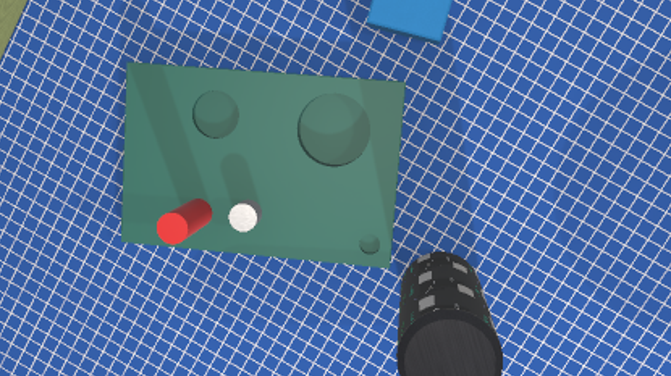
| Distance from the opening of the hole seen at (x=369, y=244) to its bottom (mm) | 4 |
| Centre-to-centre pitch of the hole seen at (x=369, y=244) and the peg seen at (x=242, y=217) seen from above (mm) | 84 |
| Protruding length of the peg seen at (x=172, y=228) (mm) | 55 |
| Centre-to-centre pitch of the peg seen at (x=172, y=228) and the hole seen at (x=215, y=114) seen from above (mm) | 68 |
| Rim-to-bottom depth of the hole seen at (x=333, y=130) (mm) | 11 |
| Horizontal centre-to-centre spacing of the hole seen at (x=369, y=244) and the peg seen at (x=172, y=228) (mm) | 117 |
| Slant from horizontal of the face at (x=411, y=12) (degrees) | 0 |
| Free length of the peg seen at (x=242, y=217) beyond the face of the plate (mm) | 17 |
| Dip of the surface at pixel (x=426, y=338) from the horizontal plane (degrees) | 1 |
